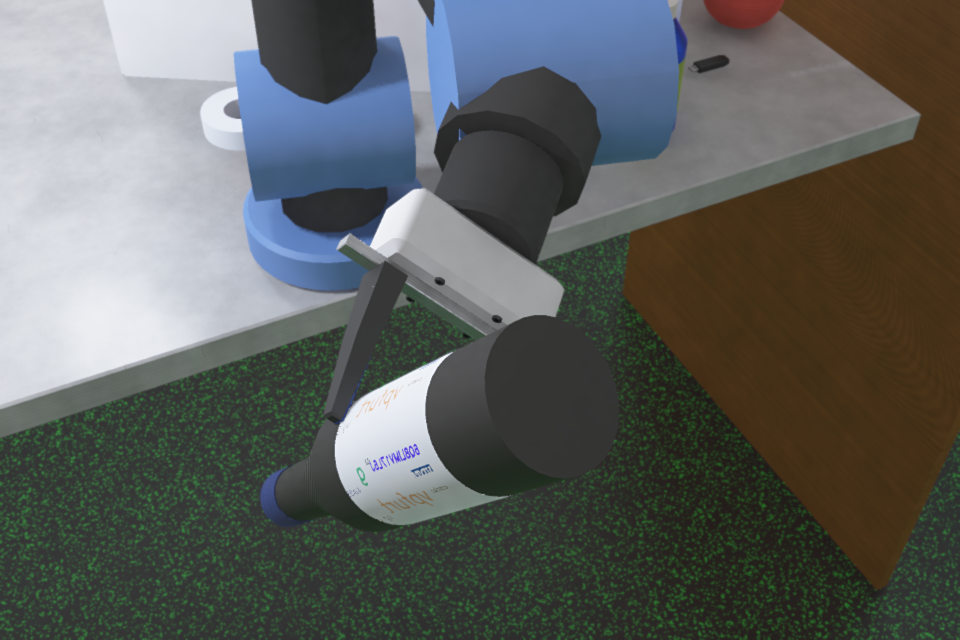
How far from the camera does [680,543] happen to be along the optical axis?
1788mm

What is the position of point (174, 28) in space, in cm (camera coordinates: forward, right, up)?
(100.2, -27.4, 26.1)

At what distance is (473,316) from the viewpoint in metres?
0.531

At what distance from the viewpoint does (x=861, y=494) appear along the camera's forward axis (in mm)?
1686

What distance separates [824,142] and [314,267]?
0.464 m

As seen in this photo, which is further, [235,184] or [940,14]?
[940,14]

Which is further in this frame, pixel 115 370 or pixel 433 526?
pixel 433 526

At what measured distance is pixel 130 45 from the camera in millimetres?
1018

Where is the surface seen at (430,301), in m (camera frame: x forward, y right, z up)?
(0.522, -0.023, 0.009)

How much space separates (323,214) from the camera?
0.814 m

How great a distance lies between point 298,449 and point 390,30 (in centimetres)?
107.7

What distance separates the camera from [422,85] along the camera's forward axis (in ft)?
3.349

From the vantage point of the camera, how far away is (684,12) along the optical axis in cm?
113.2

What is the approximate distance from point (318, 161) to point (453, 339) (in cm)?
136.0

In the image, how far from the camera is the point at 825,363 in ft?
5.467

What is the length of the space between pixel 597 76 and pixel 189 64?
0.577 meters

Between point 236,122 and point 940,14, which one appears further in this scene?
point 940,14

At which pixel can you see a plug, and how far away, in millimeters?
(709, 64), 1048 millimeters
